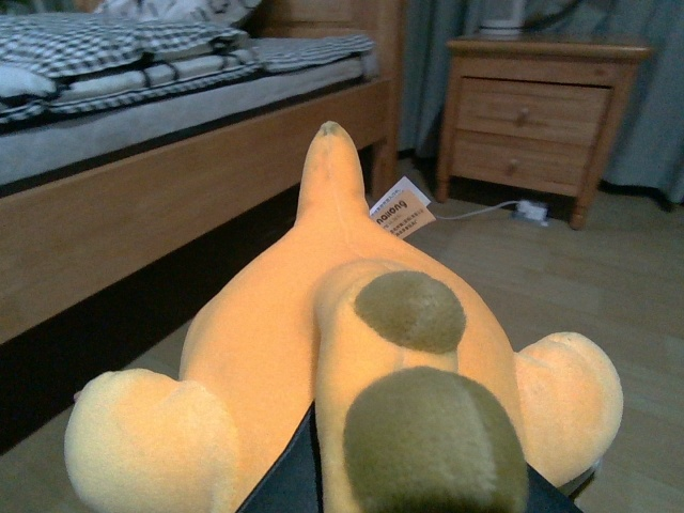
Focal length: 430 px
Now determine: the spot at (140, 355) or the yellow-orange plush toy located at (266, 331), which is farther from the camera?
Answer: The spot at (140, 355).
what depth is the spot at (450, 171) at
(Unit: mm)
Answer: 1499 mm or so.
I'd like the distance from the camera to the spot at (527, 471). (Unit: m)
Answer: Around 0.062 m.
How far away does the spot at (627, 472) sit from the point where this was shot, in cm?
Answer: Roughly 61.7 cm.
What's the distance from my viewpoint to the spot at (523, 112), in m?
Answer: About 1.322 m from the camera.
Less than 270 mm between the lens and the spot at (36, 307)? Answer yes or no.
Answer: no
